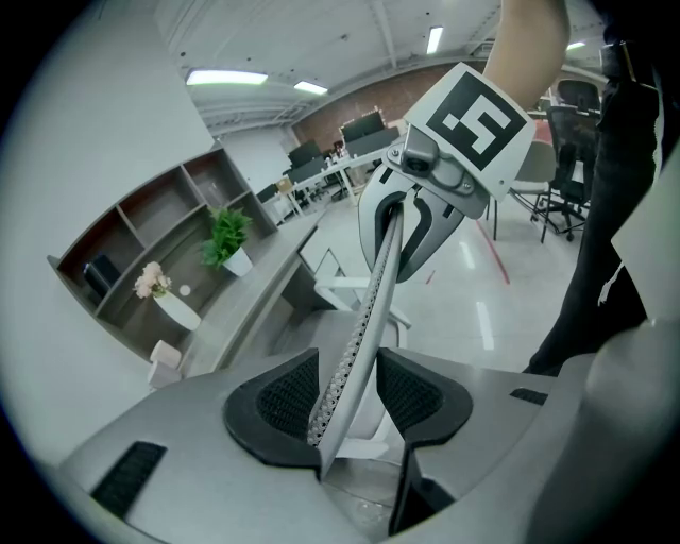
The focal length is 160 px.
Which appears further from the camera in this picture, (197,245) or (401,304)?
(401,304)

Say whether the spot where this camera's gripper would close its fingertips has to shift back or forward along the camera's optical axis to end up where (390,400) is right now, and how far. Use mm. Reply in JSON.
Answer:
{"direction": "back", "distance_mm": 34}

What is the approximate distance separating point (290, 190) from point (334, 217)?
1.078 metres

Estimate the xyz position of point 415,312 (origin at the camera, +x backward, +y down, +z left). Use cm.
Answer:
(-93.1, 26.6, -45.9)

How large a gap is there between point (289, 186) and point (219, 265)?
2896 millimetres

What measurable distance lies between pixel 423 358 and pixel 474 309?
101.8 centimetres

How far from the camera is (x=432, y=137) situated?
0.086 metres

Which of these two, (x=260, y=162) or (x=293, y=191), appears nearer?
(x=293, y=191)

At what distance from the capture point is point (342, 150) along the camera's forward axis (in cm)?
225.5

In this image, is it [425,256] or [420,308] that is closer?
[425,256]

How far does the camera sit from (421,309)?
929 millimetres

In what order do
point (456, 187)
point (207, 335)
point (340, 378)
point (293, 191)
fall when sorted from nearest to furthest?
point (340, 378) < point (456, 187) < point (207, 335) < point (293, 191)

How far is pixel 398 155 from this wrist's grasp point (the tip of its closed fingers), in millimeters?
157

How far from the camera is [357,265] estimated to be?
5.205ft

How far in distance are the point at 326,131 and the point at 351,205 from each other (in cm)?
341.5

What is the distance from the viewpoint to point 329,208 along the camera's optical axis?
330.7 cm

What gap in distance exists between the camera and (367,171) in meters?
2.779

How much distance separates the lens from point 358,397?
0.234 ft

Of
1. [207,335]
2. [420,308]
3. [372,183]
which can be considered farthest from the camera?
[420,308]

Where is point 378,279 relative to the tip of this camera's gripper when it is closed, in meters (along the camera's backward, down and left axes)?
(-0.006, -0.046, -0.019)

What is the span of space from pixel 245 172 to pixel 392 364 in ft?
15.703

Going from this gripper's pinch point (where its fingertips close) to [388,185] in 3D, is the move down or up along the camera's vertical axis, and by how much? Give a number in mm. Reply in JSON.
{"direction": "up", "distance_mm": 132}

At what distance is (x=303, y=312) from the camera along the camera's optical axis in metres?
0.951

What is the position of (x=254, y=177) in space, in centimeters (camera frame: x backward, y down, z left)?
(-352.9, -241.5, 228.7)

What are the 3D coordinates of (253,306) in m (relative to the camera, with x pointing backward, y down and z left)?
(-0.424, 0.105, 0.258)

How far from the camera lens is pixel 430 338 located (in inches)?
30.64

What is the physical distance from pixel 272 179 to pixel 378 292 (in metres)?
5.105
